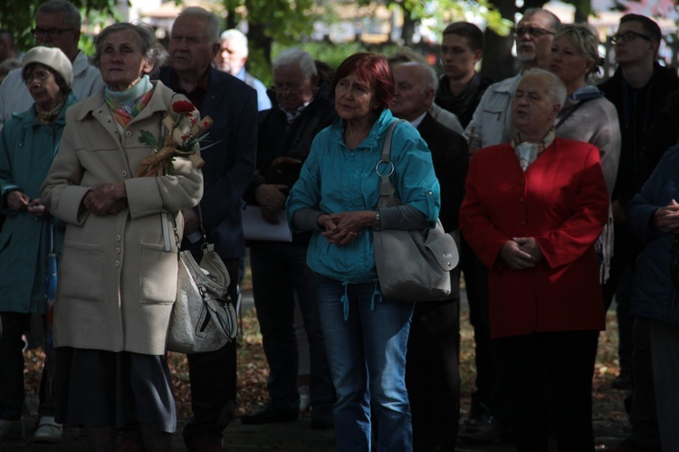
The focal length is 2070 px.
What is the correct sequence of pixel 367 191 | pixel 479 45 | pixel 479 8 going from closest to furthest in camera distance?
pixel 367 191 < pixel 479 45 < pixel 479 8

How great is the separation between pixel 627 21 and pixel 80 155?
4544mm

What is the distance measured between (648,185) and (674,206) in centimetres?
79

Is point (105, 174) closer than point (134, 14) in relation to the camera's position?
Yes

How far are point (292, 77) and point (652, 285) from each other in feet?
13.3

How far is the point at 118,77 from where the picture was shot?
10711 mm

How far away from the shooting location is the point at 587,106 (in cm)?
1223

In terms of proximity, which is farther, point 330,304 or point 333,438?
point 333,438

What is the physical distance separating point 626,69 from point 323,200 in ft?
12.7

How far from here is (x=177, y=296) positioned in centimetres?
1064

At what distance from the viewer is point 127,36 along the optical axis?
10.9 metres

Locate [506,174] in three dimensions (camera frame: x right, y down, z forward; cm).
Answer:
(90, -28, 1110)

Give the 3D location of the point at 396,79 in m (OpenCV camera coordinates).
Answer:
(0.34, -0.87, 12.28)

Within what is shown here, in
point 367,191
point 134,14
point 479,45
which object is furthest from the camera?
point 134,14

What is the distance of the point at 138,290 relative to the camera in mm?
10433

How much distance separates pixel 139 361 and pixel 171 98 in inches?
55.6

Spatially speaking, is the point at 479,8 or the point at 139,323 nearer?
the point at 139,323

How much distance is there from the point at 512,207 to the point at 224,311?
163 centimetres

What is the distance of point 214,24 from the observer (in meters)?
12.4

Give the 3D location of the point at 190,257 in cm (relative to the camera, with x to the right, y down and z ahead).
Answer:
(-78, 17, 1077)

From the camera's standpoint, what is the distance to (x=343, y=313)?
402 inches

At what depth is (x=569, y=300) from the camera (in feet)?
35.4

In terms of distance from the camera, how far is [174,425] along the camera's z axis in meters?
10.7
